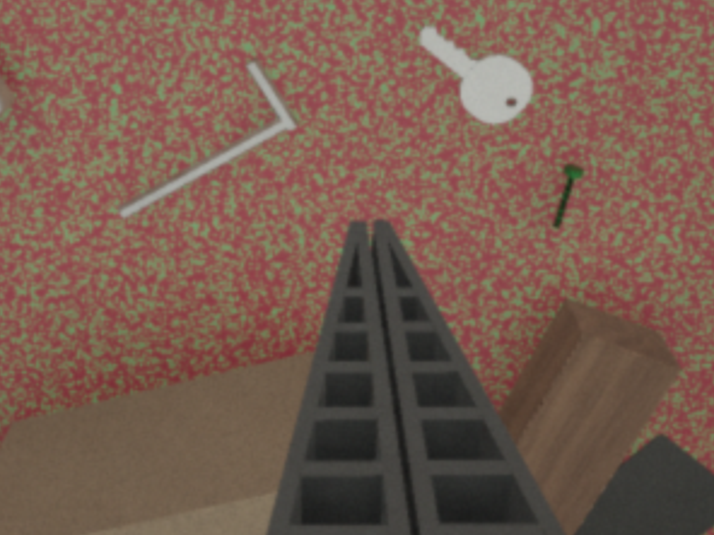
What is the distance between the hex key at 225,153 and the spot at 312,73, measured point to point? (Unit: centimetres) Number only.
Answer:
4.2
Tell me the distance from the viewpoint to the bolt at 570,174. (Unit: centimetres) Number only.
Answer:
33.8
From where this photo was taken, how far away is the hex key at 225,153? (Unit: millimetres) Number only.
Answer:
330
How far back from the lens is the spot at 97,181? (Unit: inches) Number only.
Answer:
13.4
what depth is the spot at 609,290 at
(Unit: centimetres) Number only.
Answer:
37.1
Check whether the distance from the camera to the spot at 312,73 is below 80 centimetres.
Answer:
Yes
